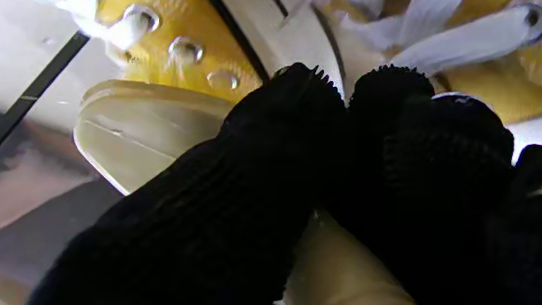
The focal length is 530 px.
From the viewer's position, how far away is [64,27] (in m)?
0.411

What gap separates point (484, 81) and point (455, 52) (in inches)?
0.40

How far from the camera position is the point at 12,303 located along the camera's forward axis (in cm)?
28.6

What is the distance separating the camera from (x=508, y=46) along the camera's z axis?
105 millimetres

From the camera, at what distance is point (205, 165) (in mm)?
79

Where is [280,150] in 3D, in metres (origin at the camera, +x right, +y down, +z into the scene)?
(0.002, 0.000, 0.082)

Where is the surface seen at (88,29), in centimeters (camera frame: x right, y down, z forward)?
(-6.0, -4.2, 19.2)

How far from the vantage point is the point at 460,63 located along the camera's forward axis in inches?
4.43

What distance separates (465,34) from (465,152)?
0.134 feet

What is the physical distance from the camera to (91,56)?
363 mm

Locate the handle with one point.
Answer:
(352, 301)

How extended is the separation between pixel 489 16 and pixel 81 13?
0.422ft

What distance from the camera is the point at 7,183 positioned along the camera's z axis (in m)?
0.347

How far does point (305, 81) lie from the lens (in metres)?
0.097
